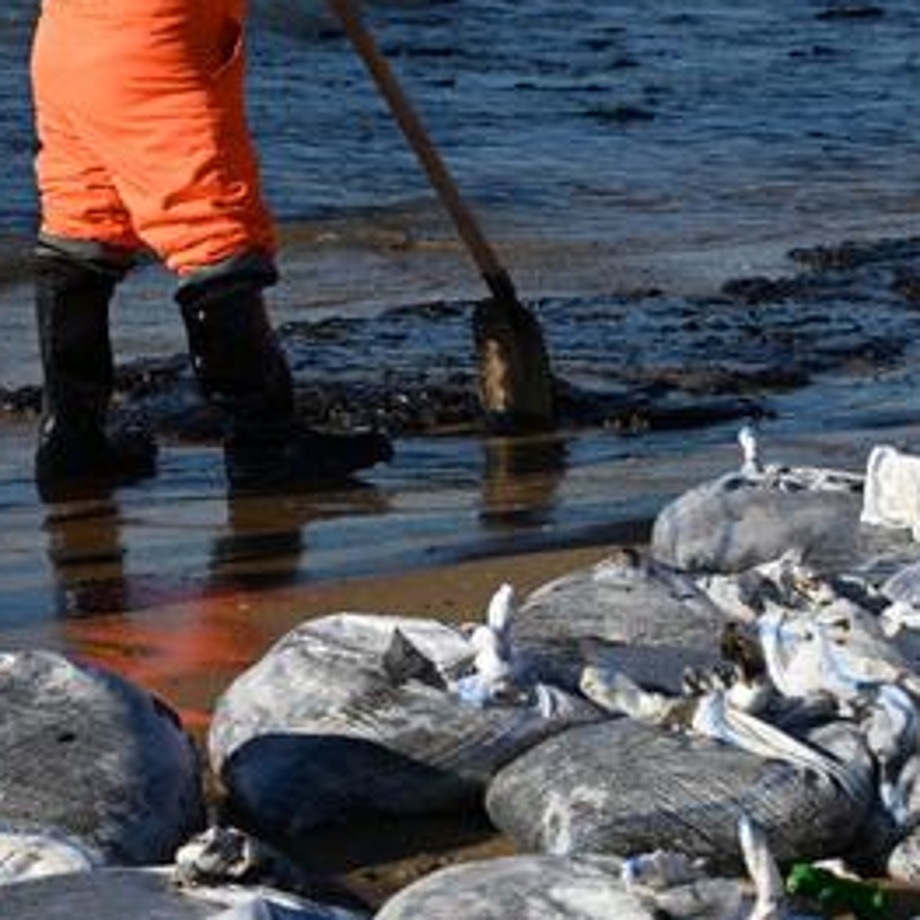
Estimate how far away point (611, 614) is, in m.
12.062
